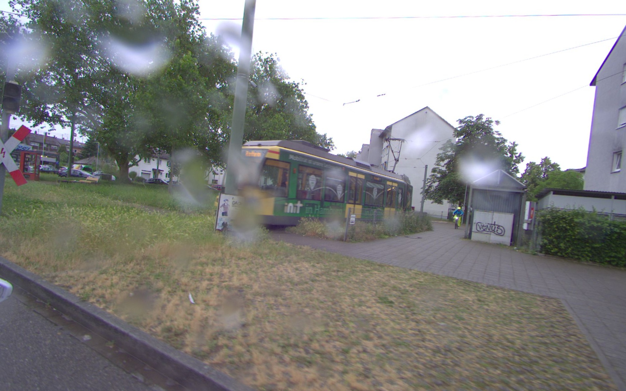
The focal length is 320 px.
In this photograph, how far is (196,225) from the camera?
8341 millimetres

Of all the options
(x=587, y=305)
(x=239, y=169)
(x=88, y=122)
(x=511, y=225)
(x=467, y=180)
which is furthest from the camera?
(x=467, y=180)

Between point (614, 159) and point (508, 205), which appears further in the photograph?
point (614, 159)

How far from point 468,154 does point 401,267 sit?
114 ft

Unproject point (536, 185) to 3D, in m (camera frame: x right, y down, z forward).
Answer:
(48.01, -3.89, 69.57)

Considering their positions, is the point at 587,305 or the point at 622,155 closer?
the point at 587,305

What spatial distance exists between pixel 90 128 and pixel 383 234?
1281 inches

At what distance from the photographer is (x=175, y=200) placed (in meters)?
16.0

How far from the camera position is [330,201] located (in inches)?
553

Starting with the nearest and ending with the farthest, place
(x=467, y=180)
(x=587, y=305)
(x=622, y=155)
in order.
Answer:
(x=587, y=305), (x=622, y=155), (x=467, y=180)

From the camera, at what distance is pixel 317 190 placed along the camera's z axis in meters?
13.2

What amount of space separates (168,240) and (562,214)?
12658 mm

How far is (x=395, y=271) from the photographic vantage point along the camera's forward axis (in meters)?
6.86

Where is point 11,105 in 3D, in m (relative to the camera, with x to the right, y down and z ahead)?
(-25.55, -8.02, 27.18)

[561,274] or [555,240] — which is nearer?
[561,274]

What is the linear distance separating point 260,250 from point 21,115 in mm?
33761

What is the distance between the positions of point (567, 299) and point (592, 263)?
6.52 m

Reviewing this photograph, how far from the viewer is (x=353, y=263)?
730 cm

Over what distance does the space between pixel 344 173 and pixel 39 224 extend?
1115cm

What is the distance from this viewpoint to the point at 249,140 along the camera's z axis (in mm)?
12579

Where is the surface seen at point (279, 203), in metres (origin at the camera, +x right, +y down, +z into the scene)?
(-1.27, -0.04, 11.65)

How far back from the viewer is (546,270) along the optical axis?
8737 millimetres

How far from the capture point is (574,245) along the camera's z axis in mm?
10910
